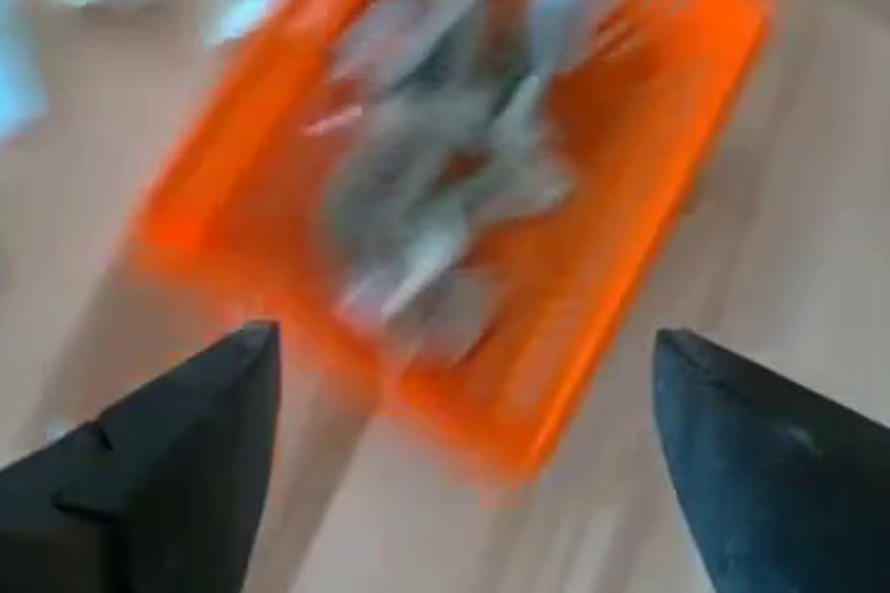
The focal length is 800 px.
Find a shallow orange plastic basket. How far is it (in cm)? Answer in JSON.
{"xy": [660, 97], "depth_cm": 24.9}
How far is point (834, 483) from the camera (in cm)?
7.1
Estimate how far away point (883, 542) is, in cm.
6.5
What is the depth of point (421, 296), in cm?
23.1
